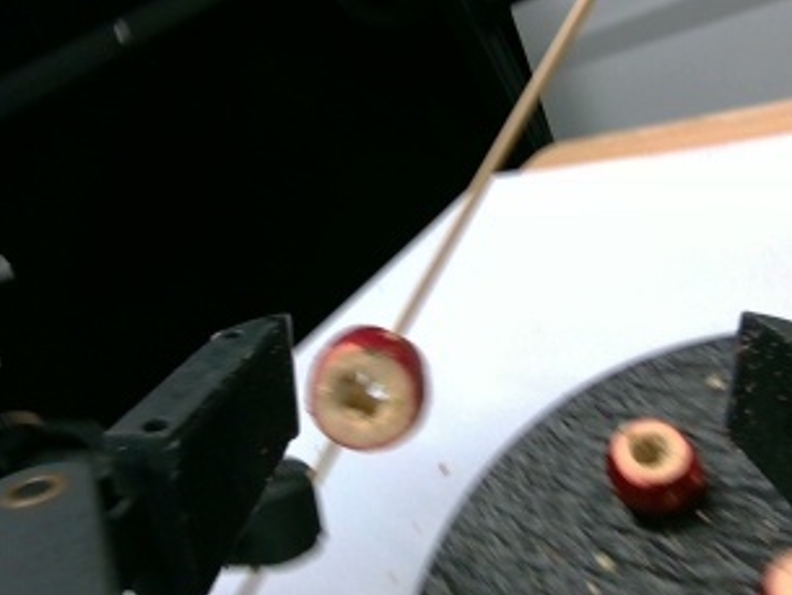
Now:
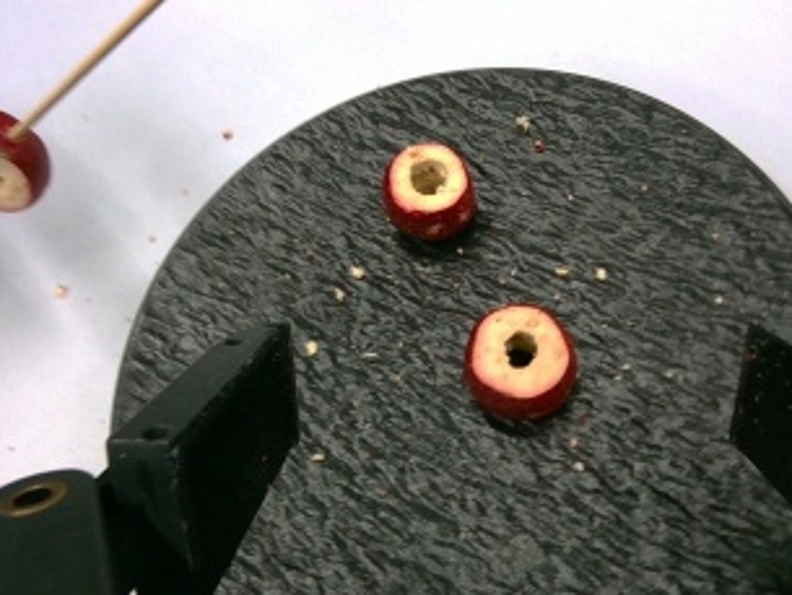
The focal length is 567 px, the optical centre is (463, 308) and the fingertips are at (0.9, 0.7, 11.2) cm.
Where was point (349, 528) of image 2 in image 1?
out of view
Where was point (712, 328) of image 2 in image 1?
out of view
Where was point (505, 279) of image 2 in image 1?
[760, 534]
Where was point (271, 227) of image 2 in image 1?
[509, 538]
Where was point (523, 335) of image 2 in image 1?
out of view
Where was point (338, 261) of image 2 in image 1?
[581, 554]
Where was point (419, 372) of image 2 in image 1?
out of view
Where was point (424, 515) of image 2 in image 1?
out of view
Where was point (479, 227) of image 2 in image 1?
[712, 489]
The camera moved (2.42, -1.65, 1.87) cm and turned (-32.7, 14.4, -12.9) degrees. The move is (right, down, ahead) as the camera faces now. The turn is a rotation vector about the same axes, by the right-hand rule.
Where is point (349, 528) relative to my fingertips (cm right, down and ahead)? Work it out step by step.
Same point in image 1: out of view, so can't triangulate
Depth by eye ≈ 15.4 cm
Right of the camera = (x - centre x) * depth / focal length = (349 - 463) * 15.4 / 567 = -3.1 cm
Down from the camera = (y - centre y) * depth / focal length = (528 - 308) * 15.4 / 567 = 6.0 cm
From the fingertips = (right, down, depth) - fingertips = (-3.1, 6.0, 15.4) - (0.9, 0.7, 11.2) = (-4.0, 5.3, 4.2) cm
Between the fingers? no
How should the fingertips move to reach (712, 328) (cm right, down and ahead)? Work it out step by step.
Same point in image 1: out of view, so can't triangulate
Depth by eye ≈ 15.6 cm
Right of the camera = (x - centre x) * depth / focal length = (712 - 463) * 15.6 / 567 = 6.9 cm
Down from the camera = (y - centre y) * depth / focal length = (328 - 308) * 15.6 / 567 = 0.6 cm
From the fingertips = (right, down, depth) - fingertips = (6.9, 0.6, 15.6) - (0.9, 0.7, 11.2) = (6.0, -0.1, 4.4) cm
Between the fingers? no
